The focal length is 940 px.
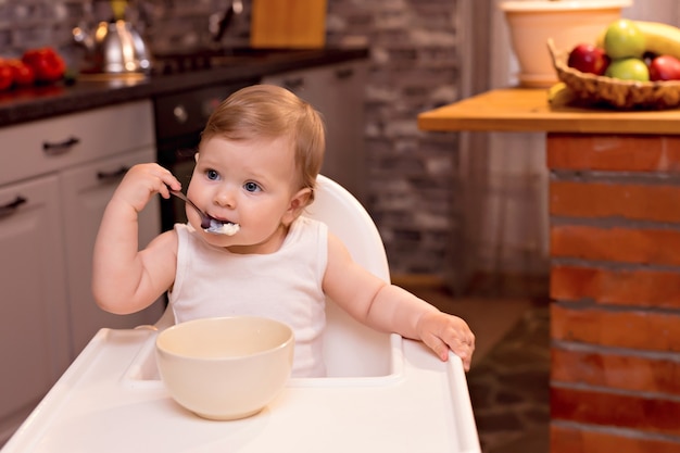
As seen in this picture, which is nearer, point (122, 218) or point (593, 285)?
point (122, 218)

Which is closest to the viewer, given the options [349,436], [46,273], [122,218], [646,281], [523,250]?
[349,436]

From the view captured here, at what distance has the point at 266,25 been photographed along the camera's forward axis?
158 inches

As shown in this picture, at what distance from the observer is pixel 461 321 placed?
1174 millimetres

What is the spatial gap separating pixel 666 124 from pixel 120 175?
1.47m

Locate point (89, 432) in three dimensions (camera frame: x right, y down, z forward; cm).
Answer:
(-26, 21, 96)

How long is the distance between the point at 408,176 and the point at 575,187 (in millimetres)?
1950

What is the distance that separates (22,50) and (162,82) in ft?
2.42

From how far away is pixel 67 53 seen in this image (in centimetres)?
345

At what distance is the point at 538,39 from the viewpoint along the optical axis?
2.62 m

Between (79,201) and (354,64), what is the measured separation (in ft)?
5.39

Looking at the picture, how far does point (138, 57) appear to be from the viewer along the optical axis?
3059 millimetres

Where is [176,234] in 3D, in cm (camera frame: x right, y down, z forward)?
(-23, 1, 131)

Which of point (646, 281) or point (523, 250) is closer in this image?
point (646, 281)

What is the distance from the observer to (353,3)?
3875 mm

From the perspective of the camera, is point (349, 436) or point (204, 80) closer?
point (349, 436)

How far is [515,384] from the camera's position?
9.84 feet

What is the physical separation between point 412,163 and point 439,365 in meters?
2.86

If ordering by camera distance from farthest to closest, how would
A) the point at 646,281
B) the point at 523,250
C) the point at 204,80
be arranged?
the point at 523,250 → the point at 204,80 → the point at 646,281

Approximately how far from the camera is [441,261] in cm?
397

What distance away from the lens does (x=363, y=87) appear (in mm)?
3912

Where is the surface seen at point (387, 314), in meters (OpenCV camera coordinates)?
(0.06, 0.12, 1.25)

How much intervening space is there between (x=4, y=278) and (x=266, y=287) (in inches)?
44.7
